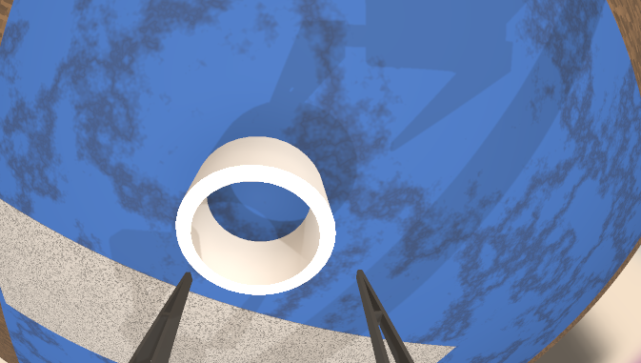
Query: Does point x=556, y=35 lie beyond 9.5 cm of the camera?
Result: Yep
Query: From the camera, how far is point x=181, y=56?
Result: 15.9 cm from the camera.
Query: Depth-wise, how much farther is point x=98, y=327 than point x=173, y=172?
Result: I'd say 6.6 cm.
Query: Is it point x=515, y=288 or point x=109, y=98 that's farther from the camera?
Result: That's point x=515, y=288.
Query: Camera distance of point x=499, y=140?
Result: The camera is 21.6 cm from point x=499, y=140.
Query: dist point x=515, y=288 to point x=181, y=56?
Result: Roughly 43.3 cm.
